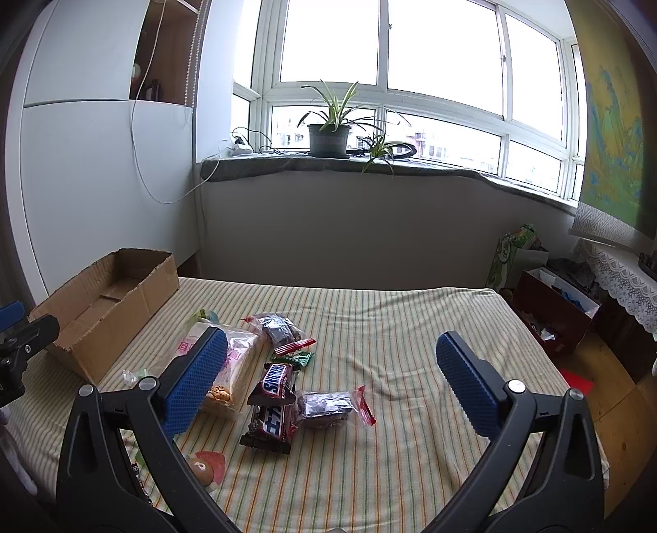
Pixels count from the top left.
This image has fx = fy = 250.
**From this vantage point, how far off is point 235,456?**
155 millimetres

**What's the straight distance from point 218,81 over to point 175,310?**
900 millimetres

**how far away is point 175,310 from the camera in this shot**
330 millimetres

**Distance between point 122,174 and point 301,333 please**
557 millimetres

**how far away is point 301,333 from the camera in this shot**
294 millimetres

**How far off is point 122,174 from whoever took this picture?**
426 millimetres

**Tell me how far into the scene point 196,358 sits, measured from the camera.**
78 millimetres

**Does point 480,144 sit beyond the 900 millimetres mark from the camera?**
Yes

